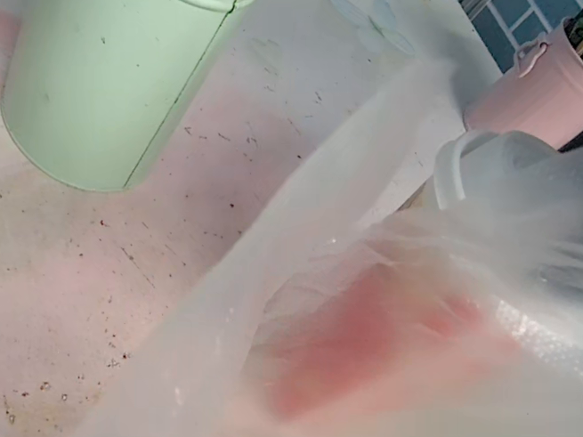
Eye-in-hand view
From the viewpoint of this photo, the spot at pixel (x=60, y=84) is 30.4 centimeters away.
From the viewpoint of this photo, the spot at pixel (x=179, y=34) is 28.8 centimeters away.
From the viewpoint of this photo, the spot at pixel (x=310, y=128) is 52.1 centimeters away.
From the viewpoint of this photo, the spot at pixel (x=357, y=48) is 64.1 centimeters away.
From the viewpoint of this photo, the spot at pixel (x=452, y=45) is 77.6 centimeters away.
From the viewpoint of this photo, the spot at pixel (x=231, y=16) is 29.4 centimeters away.
